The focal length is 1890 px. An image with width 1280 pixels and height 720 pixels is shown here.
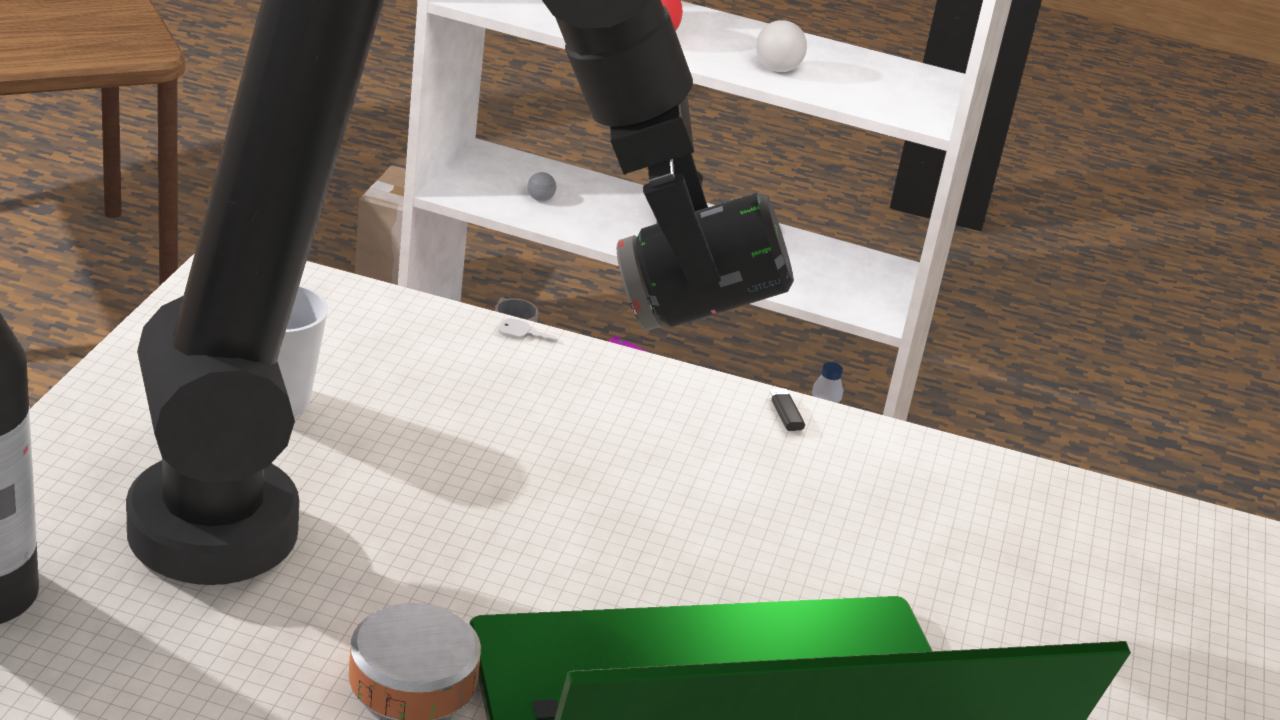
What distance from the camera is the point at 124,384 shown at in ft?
4.909

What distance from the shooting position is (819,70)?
2.556 meters

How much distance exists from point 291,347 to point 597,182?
144.9 cm

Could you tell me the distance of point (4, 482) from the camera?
1.197 meters

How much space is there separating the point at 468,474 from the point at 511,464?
3.7 centimetres

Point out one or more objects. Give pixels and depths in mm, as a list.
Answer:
- plug [787, 410]: 1571 mm
- key [521, 330]: 1631 mm

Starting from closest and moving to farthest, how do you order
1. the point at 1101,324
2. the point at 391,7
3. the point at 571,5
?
the point at 571,5, the point at 1101,324, the point at 391,7

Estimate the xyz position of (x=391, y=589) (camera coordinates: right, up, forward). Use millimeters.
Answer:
(-175, -161, 1332)

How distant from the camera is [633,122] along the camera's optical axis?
1258 mm

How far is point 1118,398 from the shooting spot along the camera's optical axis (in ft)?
10.280

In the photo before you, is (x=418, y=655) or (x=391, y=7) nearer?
(x=418, y=655)

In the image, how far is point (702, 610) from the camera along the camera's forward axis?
133.8 centimetres

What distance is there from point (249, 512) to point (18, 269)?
187.0cm

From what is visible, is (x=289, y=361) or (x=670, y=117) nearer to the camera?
(x=670, y=117)

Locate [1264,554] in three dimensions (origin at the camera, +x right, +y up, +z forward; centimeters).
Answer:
(49.6, -15.4, 150.3)

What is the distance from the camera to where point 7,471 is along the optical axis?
1195 mm

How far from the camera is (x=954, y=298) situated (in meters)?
3.342

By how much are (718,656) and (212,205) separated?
0.454 m
